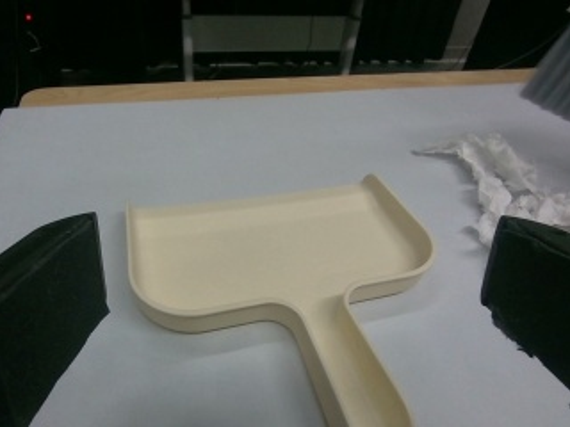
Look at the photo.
Depth to the surface at (25, 57), please.
about 120.5cm
Locate the dustpan and estimate the distance from the camera (cm). It may not be in the frame, in which case answer "skip".
(280, 258), 23.1cm
